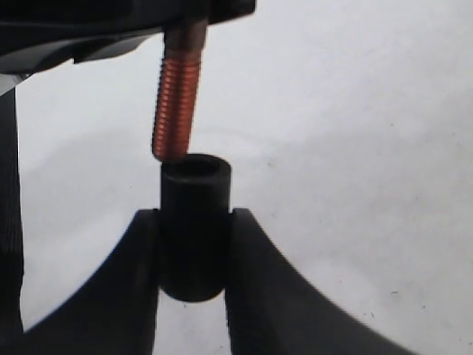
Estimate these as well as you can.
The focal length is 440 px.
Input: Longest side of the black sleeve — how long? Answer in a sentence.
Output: It's about 36 mm long.
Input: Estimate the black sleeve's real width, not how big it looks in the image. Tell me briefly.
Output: Somewhere near 17 mm.
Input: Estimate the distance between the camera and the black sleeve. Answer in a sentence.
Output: The camera is 102 mm from the black sleeve.
